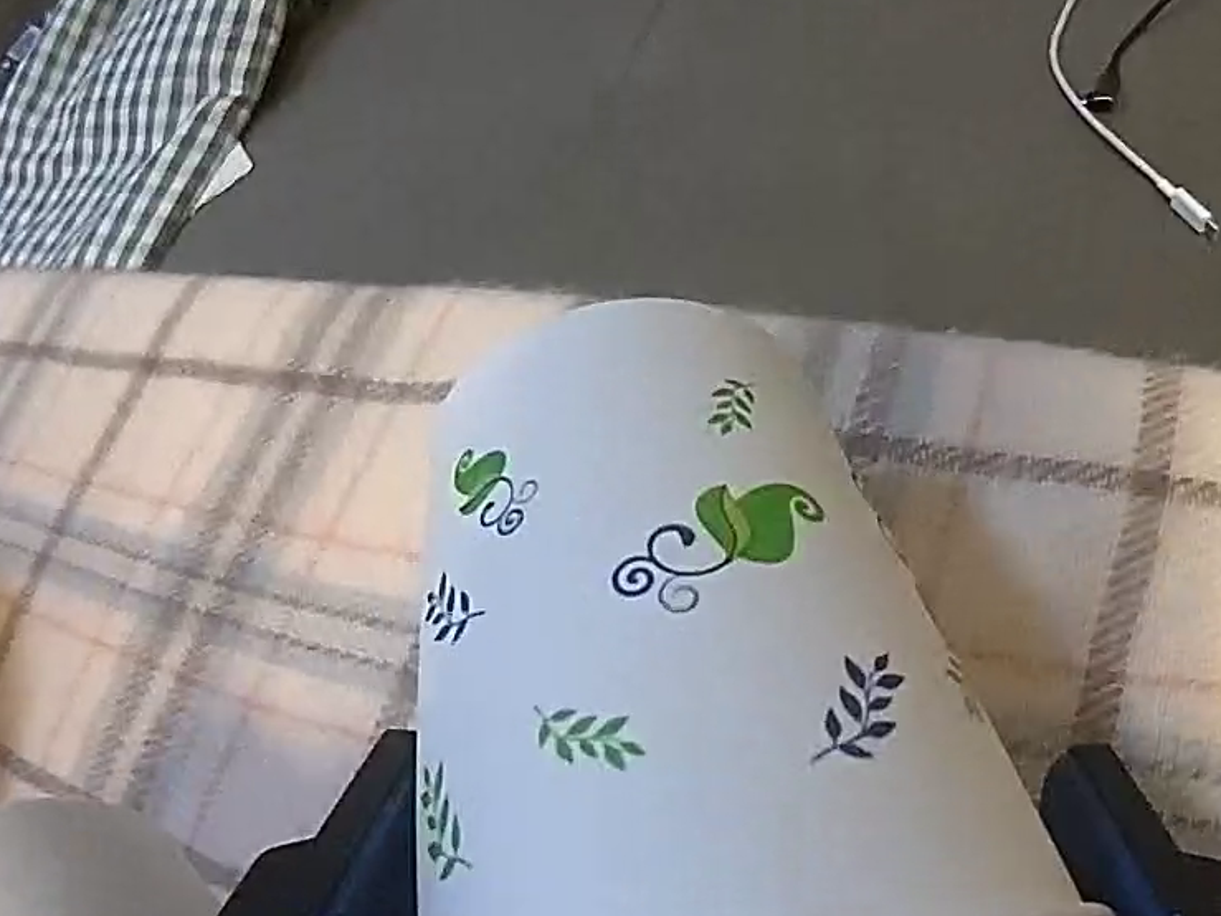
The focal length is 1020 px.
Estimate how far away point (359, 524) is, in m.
0.170
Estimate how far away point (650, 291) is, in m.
0.449
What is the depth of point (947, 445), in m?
0.156
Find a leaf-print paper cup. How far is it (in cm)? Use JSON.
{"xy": [727, 839], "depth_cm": 7.2}
